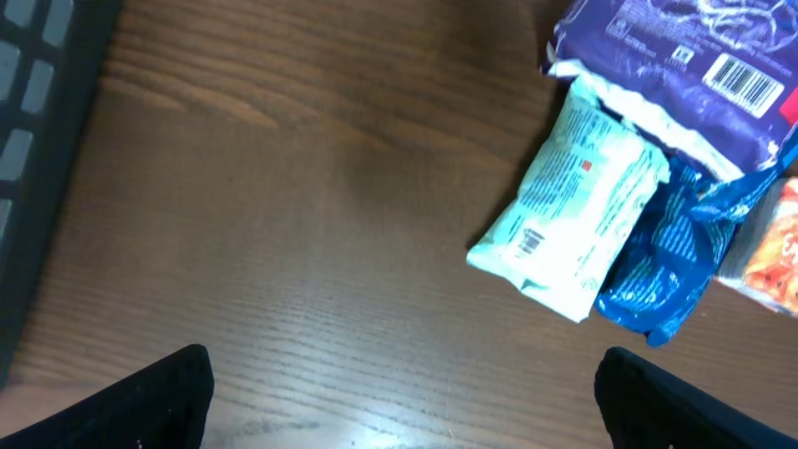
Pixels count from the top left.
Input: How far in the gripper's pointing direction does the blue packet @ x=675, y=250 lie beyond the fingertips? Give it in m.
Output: About 0.14m along the axis.
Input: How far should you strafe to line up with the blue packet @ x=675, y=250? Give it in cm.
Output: About 16cm right.
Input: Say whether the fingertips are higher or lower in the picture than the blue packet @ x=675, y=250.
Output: In the picture, the fingertips appear lower than the blue packet @ x=675, y=250.
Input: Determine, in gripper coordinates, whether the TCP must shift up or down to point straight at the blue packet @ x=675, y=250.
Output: It's down in the gripper's frame.
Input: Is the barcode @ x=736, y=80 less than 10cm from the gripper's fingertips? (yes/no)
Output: no
